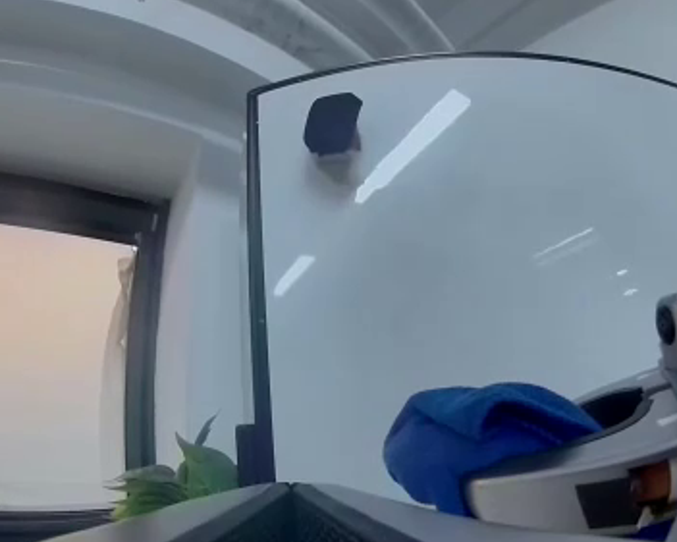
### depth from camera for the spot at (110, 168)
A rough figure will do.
64cm

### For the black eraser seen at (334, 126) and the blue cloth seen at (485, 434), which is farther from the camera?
the black eraser

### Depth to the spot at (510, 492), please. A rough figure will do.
9cm

